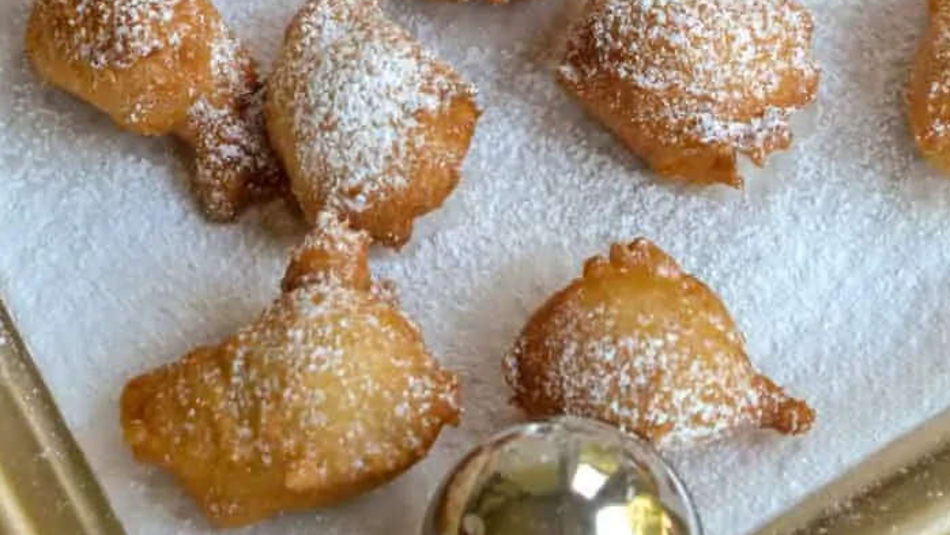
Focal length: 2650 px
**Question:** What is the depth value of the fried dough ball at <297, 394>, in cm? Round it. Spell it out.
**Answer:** Forty-three centimetres.

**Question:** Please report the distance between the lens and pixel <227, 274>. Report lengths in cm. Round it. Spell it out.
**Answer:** Forty-six centimetres.

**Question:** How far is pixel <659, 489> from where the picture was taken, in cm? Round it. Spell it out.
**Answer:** Forty-three centimetres.

